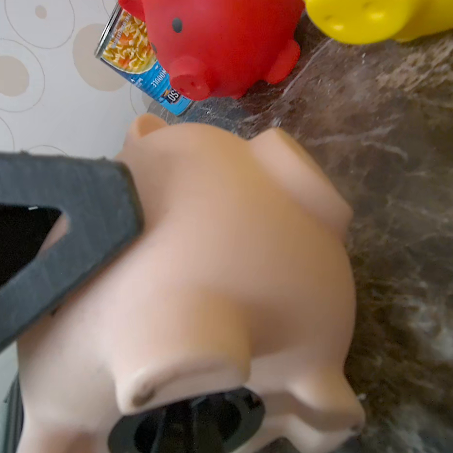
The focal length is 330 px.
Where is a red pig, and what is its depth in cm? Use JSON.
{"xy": [217, 3], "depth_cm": 18.4}
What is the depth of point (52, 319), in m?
0.07
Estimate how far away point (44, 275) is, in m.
0.07
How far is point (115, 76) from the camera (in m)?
0.59
